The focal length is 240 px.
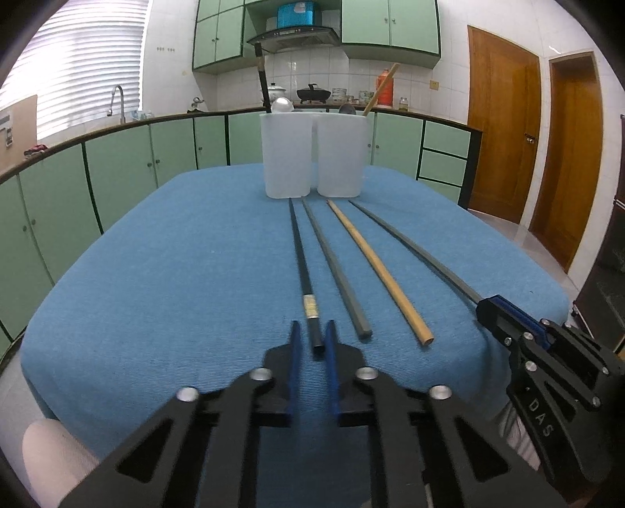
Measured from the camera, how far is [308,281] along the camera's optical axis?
6.56 inches

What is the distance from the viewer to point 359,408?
6.7cm

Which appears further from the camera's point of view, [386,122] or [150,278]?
[386,122]

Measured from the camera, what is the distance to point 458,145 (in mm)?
1371

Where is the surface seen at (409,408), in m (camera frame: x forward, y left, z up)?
(0.064, -0.031, -0.046)

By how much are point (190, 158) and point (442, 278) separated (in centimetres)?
191.0

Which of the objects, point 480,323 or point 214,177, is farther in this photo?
point 214,177

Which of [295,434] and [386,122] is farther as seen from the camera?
[386,122]

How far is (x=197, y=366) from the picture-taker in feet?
0.36

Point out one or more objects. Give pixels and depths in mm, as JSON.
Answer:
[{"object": "white holder", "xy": [288, 156], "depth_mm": 299}, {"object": "blue worktop", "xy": [175, 254], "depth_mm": 199}]

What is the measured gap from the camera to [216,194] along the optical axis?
0.35 m

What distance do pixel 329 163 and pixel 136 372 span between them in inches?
12.60

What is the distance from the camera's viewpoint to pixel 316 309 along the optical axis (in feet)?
0.47

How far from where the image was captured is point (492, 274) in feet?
0.62

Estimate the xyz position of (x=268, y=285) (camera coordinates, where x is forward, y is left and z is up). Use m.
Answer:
(0.167, 0.031, -0.014)

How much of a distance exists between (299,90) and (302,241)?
2.07 meters

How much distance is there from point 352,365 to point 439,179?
1.90 meters

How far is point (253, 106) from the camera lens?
2.13 m
